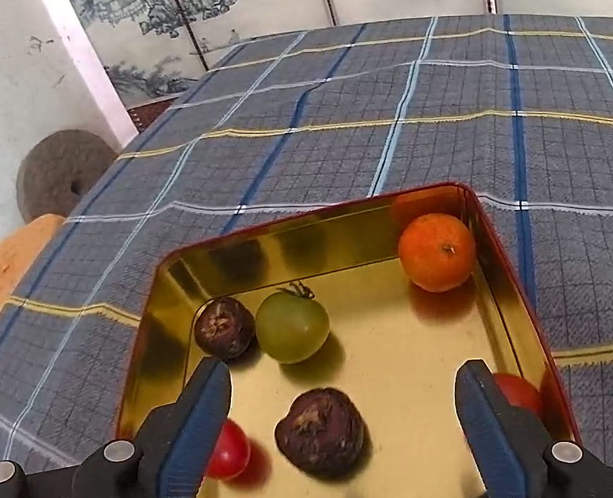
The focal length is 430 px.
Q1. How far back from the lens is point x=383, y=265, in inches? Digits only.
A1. 9.8

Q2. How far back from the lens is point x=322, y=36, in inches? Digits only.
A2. 22.9

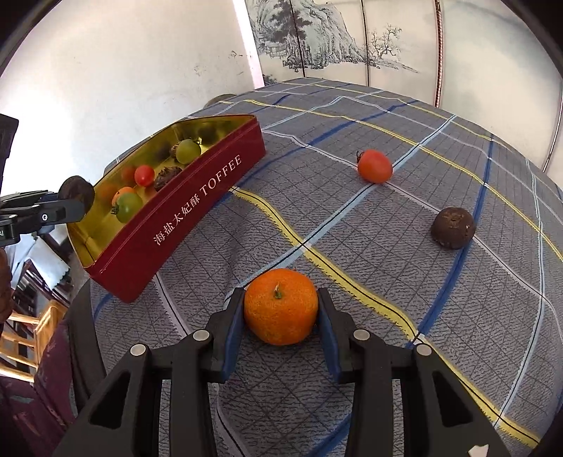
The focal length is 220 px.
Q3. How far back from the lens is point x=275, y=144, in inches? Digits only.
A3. 10.4

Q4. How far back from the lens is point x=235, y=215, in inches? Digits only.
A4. 7.4

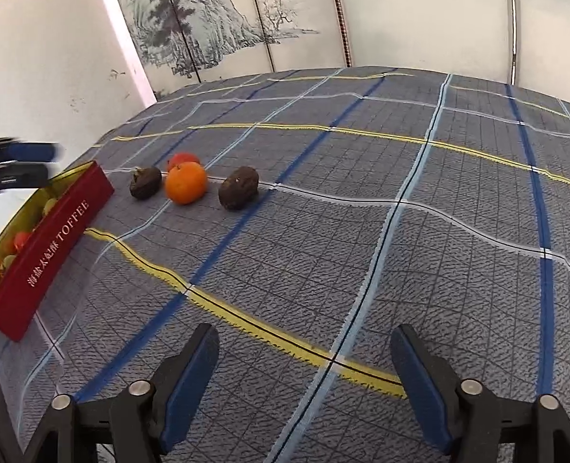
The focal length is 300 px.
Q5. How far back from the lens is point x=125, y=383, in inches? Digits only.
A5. 5.4

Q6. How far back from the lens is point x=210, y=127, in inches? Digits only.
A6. 15.8

